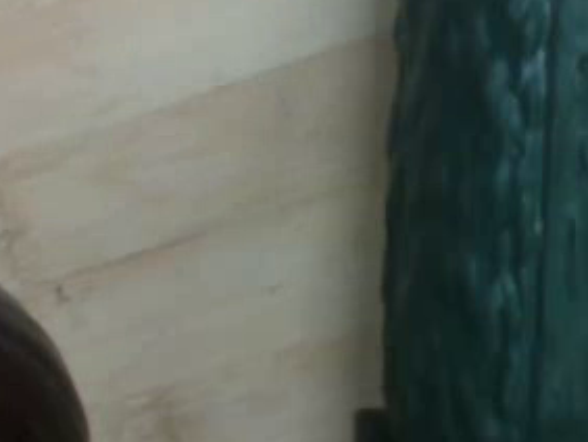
How far away does the cucumber at (524, 169) sit from the point where this was shot?
Answer:
About 14.7 centimeters
How far away does pixel (222, 174) sit from the point where this was shot?
Answer:
About 22.7 centimeters
How far away does pixel (34, 386) sit from the point where this was shot?
Answer:
About 18.6 centimeters
How far away does pixel (345, 132) sit from the point where this was shot?
Answer:
About 22.6 centimeters
How far away does pixel (564, 299) sit from the point where this was shot?
Answer:
About 14.6 centimeters
How far away does pixel (501, 430) sit from the point where this was shot?
Answer:
About 14.5 centimeters
Where along the depth axis is pixel (426, 128), counting from the camera?
Answer:
About 15.5 centimeters
Calculate the distance from pixel (426, 128) to the cucumber at (524, 169).
Answer:
About 1.4 centimeters
